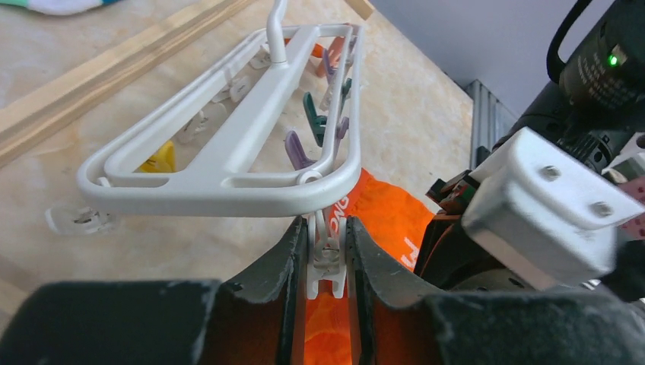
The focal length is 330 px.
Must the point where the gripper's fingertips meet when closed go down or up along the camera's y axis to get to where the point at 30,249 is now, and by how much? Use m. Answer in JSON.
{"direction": "down", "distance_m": 0.026}

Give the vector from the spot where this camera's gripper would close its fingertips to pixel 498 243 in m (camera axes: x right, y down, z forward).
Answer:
(0.062, 0.003, -0.030)

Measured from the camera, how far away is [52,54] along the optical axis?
27.5cm

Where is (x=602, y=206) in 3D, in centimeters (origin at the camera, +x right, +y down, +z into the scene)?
(9.2, 0.8, 10.9)

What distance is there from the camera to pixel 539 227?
0.105 meters

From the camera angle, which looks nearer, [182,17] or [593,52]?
[593,52]

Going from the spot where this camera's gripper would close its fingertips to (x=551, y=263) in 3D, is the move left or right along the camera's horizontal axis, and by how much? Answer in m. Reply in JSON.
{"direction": "right", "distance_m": 0.075}

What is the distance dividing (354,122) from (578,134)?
12.7 cm

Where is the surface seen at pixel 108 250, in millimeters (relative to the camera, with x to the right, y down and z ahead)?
(-164, 51, 243)

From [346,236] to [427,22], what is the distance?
0.693 m

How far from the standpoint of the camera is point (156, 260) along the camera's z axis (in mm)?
258

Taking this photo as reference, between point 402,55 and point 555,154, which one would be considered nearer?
point 555,154

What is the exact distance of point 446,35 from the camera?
700 mm

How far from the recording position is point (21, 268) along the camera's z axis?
21.4 cm

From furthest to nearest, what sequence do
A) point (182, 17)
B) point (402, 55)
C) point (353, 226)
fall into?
point (402, 55)
point (182, 17)
point (353, 226)

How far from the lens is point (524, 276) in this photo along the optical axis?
12.0cm

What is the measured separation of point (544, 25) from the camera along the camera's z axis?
0.635 m

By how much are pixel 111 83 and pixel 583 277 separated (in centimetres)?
33.7

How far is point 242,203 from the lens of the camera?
13.1cm

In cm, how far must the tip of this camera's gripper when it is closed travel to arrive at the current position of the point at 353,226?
2.2

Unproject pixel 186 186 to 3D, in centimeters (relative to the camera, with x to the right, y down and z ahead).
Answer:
(-6.0, 0.2, 13.9)

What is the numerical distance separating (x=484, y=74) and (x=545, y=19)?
150mm

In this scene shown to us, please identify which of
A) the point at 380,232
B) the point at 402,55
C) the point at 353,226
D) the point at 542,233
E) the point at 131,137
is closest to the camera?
the point at 542,233

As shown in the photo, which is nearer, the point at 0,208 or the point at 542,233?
the point at 542,233

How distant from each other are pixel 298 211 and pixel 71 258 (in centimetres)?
20.1

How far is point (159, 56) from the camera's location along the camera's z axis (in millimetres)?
317

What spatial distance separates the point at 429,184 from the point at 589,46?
1.163 ft
